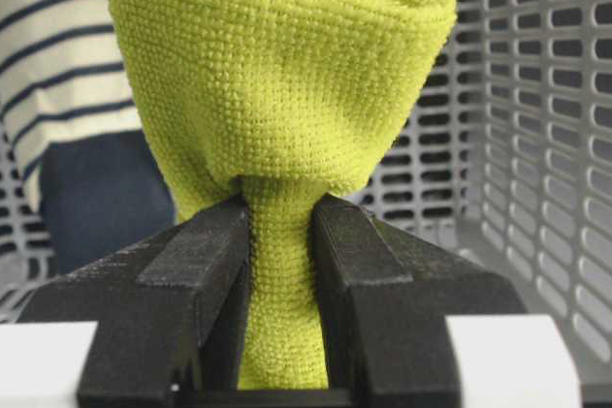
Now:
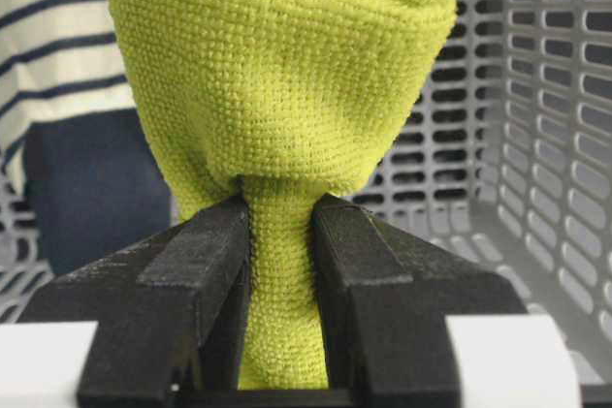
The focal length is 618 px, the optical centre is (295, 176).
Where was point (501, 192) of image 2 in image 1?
[485, 209]
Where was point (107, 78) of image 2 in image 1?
[119, 102]
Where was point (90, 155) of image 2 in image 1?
[101, 174]
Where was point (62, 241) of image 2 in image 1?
[74, 254]
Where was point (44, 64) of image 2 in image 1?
[61, 89]
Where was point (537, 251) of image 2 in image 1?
[518, 261]
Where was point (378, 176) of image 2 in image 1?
[369, 196]
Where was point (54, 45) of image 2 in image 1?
[71, 72]
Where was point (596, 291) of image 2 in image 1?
[570, 295]
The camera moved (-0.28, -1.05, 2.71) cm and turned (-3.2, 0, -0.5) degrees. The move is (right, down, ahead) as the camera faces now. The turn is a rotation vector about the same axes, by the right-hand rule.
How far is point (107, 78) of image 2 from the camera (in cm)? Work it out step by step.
Same point in image 1: (119, 102)
Lens distortion: small
Corrected for the turn = (119, 102) rotated by (3.2, 0, 0.5) degrees = (118, 65)
Parallax in y = 65 - 78 = -13 px
Pixels from centre = 65 - 176 = -111 px
Depth = (focal length * move down - pixels from centre * move ahead) / parallax = (618 * (-1.05) - (-111) * 2.71) / (-13) = (-648.9 - (-300.81)) / (-13) = -348.09 / (-13) = 26.8 cm
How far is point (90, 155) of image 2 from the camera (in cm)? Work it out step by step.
Same point in image 1: (101, 174)
Lens distortion: small
Corrected for the turn = (101, 174) rotated by (3.2, 0, 0.5) degrees = (101, 138)
Parallax in y = 138 - 155 = -17 px
Pixels from centre = 138 - 176 = -38 px
Depth = (focal length * move down - pixels from centre * move ahead) / parallax = (618 * (-1.05) - (-38) * 2.71) / (-17) = (-648.9 - (-102.98)) / (-17) = -545.92 / (-17) = 32.1 cm
